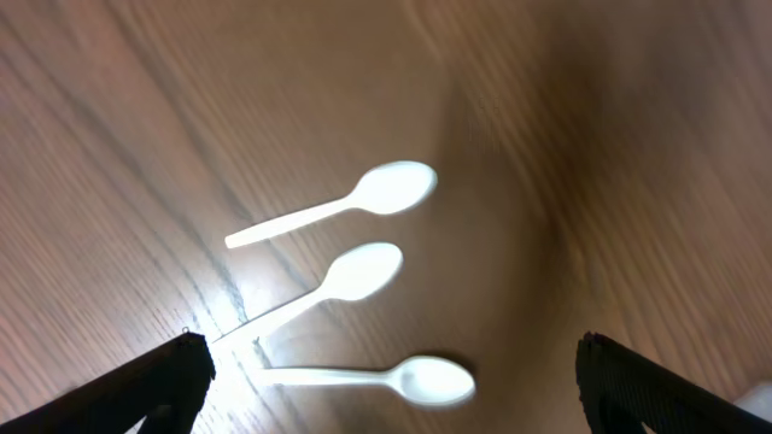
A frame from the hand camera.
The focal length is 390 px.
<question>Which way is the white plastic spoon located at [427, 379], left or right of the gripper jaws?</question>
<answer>right</answer>
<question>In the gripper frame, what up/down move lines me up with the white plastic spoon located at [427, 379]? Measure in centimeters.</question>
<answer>18.0 down</answer>
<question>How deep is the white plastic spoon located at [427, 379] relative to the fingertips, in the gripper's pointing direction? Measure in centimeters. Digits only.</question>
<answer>15.1</answer>
